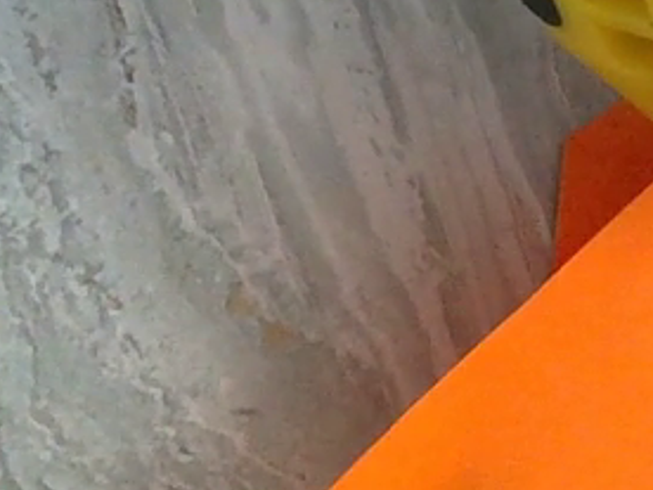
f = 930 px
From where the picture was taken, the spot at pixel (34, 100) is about 13.4 centimeters away.
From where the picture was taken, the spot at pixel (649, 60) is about 11.4 centimeters away.
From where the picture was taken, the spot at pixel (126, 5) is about 14.2 centimeters away.
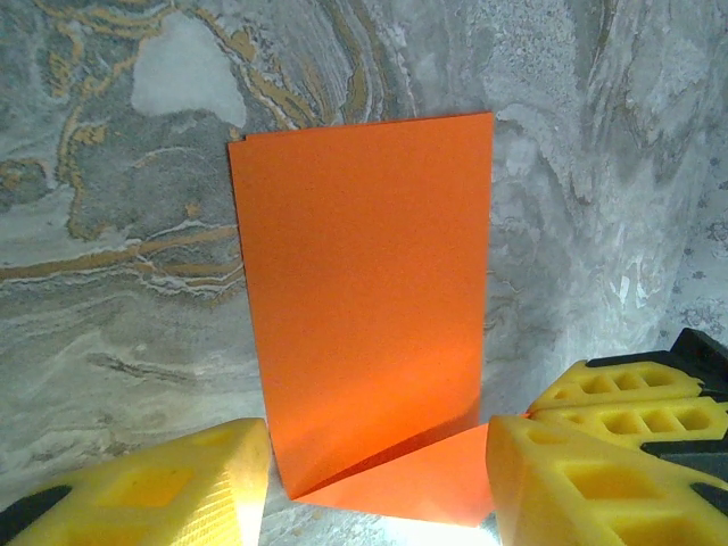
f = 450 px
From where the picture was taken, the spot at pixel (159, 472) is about 7.2 centimeters away.
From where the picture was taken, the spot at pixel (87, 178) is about 7.2 centimeters away.
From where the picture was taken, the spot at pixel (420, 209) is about 13.7 centimeters away.
